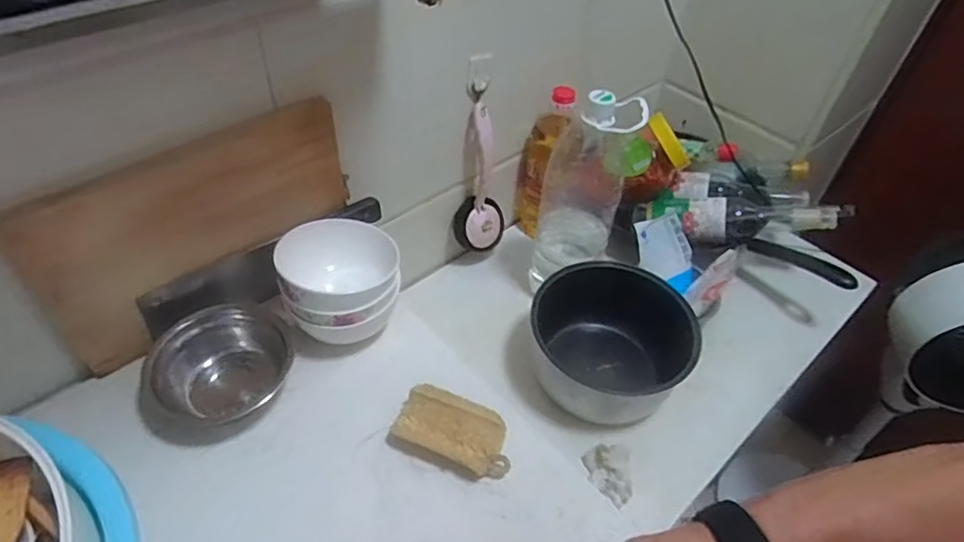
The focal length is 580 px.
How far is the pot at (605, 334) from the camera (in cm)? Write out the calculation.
Edges: (533, 343), (702, 343)
Physical size ≈ 22.1 cm
Size in pixels = 702 − 533 = 169 px
Distance = focal length × physical size ÷ size in pixels = 580 × 22.1 ÷ 169 = 75.8 cm
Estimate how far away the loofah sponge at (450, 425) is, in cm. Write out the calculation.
Edges: (397, 415), (510, 466)
Physical size ≈ 11.7 cm
Size in pixels = √((510 − 397)² + (466 − 415)²) = 124 px
Distance = focal length × physical size ÷ size in pixels = 580 × 11.7 ÷ 124 = 54.7 cm
